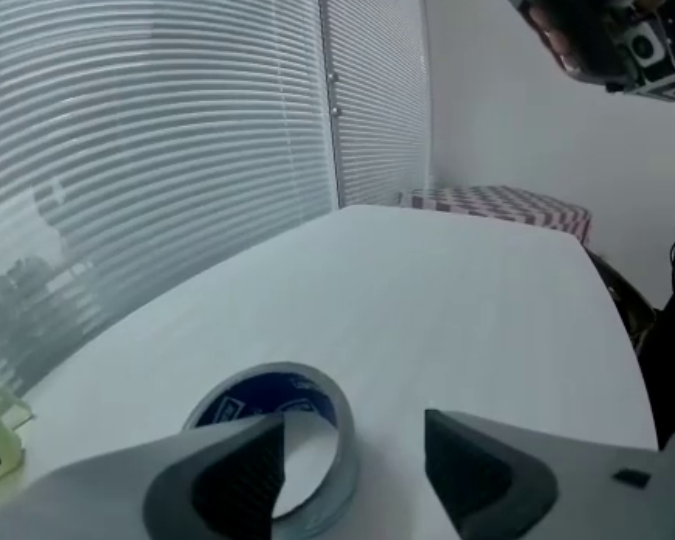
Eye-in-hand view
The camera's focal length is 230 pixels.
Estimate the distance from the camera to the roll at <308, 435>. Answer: 12.5 centimetres
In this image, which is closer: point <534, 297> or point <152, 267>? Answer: point <534, 297>
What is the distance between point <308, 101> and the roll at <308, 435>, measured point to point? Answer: 72.5 centimetres
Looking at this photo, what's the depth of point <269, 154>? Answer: 53.1 centimetres
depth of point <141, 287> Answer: 34.8 centimetres
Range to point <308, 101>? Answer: 57.8 centimetres
